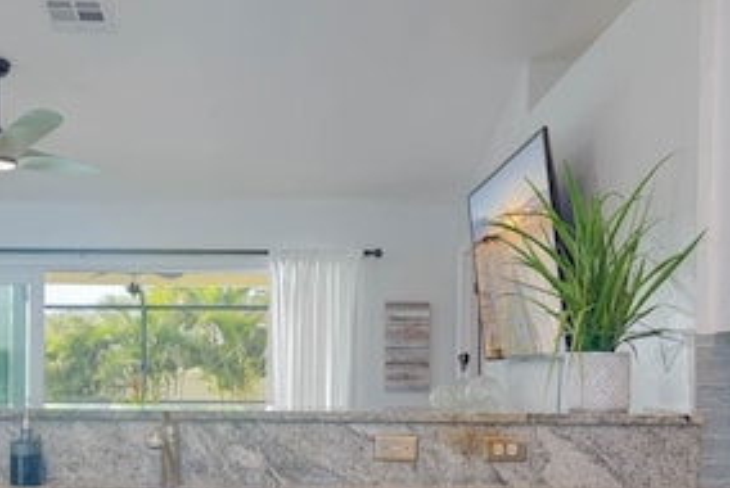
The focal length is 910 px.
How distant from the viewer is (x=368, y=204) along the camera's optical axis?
6323 mm

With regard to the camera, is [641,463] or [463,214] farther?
[463,214]

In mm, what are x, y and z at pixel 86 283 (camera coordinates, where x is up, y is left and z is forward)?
(-275, 1925, 6178)

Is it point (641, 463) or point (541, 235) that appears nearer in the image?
point (641, 463)

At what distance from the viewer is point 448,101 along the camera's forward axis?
507 centimetres

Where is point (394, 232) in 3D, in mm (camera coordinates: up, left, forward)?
(64, -188, 6314)

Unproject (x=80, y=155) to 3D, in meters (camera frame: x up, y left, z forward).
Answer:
(0.53, 1.72, 5.50)

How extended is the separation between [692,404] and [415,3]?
2311 millimetres

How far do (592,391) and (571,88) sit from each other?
5.51ft

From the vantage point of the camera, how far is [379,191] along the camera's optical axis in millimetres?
6165

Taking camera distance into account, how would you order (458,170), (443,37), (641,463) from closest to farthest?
(641,463) → (443,37) → (458,170)

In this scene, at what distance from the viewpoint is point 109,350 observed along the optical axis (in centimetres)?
618

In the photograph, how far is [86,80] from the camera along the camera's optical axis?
4.78 meters

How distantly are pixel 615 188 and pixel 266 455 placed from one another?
159 centimetres

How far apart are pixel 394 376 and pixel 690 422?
363 cm

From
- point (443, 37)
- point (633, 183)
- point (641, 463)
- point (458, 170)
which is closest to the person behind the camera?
point (641, 463)

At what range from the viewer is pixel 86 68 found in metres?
4.67

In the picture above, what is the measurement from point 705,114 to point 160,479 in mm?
1827

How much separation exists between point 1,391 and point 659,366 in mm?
4660

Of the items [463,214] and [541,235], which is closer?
[541,235]

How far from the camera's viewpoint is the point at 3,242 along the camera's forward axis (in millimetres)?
6034

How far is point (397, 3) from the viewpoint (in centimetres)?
425

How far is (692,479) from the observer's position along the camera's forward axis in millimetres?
2602
